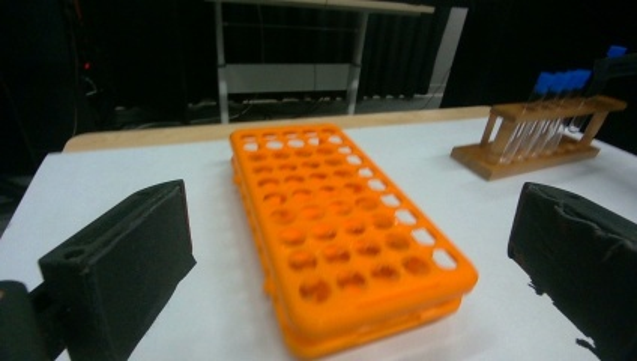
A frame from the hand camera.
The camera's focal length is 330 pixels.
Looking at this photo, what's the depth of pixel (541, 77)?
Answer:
37.4 centimeters
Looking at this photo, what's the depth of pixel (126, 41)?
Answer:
159.2 centimeters
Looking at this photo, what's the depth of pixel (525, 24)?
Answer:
122.3 centimeters
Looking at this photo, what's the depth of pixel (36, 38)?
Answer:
107.0 centimeters
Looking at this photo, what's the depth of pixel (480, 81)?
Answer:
144.8 centimeters
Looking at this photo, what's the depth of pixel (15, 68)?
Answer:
106.6 centimeters
